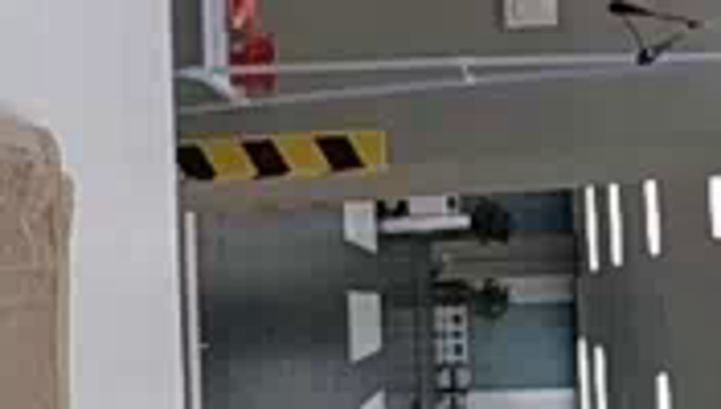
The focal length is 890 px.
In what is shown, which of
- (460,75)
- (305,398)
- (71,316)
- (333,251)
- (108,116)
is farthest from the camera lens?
(333,251)

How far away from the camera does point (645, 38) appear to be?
210.6cm

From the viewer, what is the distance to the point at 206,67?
188.6 centimetres

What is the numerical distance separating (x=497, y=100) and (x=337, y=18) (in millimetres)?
445

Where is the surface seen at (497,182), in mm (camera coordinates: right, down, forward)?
(396, -63, 2613)

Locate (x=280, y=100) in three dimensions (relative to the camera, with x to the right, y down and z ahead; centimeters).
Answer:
(-19.2, -24.6, 212.4)

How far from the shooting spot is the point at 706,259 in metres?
6.669

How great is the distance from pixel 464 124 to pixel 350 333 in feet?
15.514

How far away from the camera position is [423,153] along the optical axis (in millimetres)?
2162

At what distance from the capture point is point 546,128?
211.9 centimetres

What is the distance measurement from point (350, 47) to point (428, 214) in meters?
6.978

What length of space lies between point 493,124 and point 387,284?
685.4 cm

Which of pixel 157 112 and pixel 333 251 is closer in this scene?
pixel 157 112

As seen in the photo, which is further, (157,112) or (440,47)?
(440,47)

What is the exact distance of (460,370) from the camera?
1209.1cm

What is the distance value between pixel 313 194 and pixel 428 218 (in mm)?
6585

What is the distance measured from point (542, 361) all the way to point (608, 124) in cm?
1032.1

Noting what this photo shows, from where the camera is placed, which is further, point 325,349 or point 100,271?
point 325,349

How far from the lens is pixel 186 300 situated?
3062mm

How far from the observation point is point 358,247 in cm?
736.1

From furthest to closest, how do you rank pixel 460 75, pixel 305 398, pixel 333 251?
1. pixel 333 251
2. pixel 305 398
3. pixel 460 75

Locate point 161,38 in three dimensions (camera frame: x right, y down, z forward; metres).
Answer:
(-0.139, -0.115, 0.620)

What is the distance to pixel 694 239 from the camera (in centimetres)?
698.0
